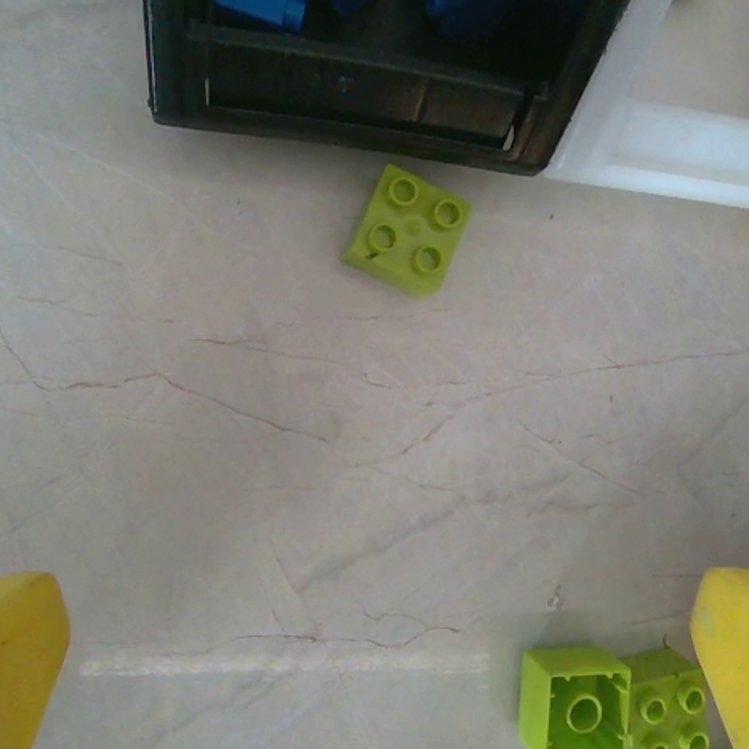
Estimate the left/right move needed to align the gripper with the black bin located at (351,93). 0.7 centimeters to the left
Estimate the left/right move needed to align the gripper with the lime brick located at (408,229). 1.1 centimeters to the right
Distance the end effector must still advance to come level with the lime brick located at (408,229)? About 13.1 centimeters
How far forward must the end effector still travel before its fingertips come level with the black bin located at (351,93)? About 12.6 centimeters
